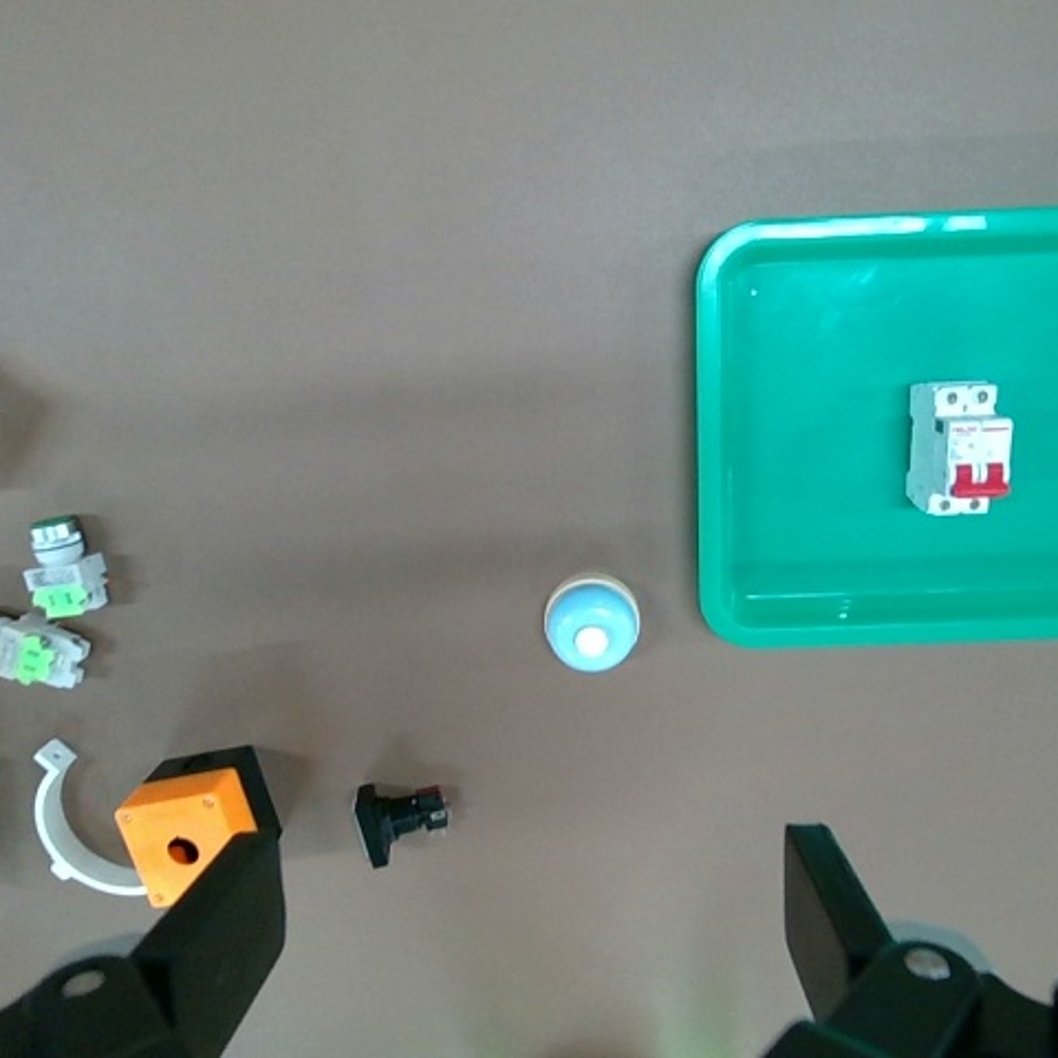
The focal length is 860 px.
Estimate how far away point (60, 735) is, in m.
0.62
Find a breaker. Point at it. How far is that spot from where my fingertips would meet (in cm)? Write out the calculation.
Where the fingertips would meet: at (533, 842), depth ≈ 16.4 cm
Breaker: at (959, 463), depth ≈ 48.2 cm
Forward = object depth - fingertip depth = 48.2 - 16.4 = 31.8 cm
Right of the fingertips ≈ 22.1 cm
Down from the fingertips ≈ -9.9 cm
Distance = √(forward² + right² + down²) = √(31.8² + 22.1² + (-9.9)²) = 40.0 cm
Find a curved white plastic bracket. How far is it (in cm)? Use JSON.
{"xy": [71, 860], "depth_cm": 63.0}
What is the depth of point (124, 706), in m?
0.61
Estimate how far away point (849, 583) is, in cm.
57.1
